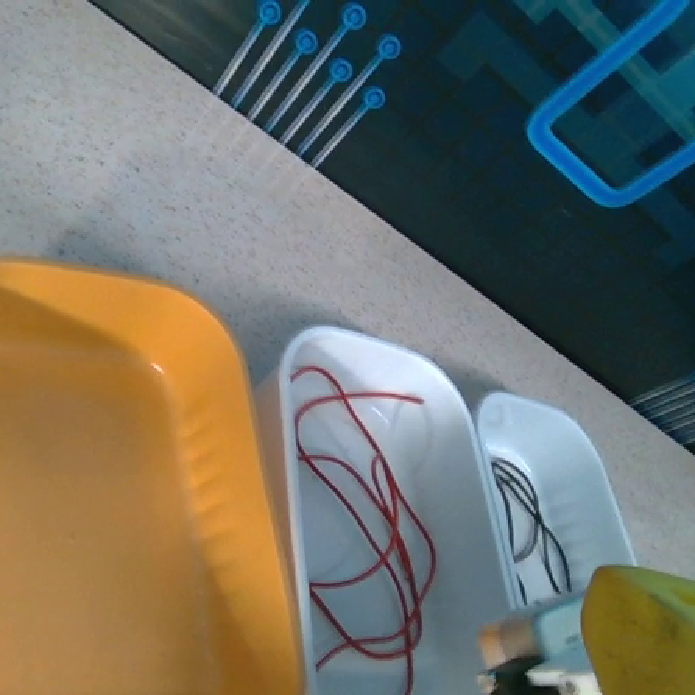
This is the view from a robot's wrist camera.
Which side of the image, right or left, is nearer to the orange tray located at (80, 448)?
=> left
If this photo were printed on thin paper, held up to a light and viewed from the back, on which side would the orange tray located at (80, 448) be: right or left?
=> right
